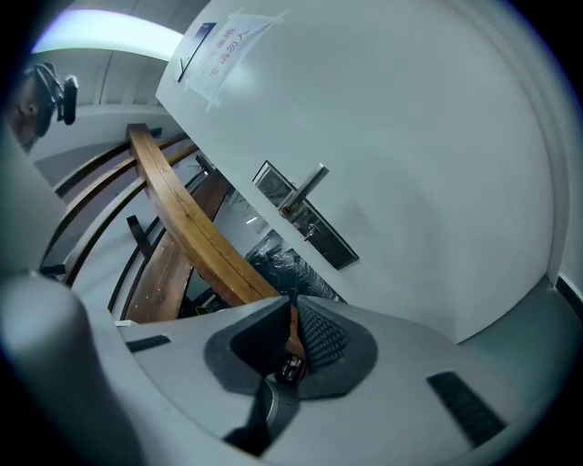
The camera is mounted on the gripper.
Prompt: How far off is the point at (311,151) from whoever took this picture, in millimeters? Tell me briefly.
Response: The distance between the lens and the point at (311,151) is 271 mm.

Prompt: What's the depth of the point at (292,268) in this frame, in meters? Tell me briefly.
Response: The point at (292,268) has a depth from the camera of 1.032 m.

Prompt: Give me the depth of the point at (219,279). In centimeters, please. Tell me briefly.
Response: The z-distance from the camera to the point at (219,279) is 49.9 cm.

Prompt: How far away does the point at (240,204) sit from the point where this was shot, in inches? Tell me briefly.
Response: From the lens, the point at (240,204) is about 129.0 in away.

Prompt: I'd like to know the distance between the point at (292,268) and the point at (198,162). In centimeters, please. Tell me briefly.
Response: The distance from the point at (292,268) to the point at (198,162) is 354.4 cm.

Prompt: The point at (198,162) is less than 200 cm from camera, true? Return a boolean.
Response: False

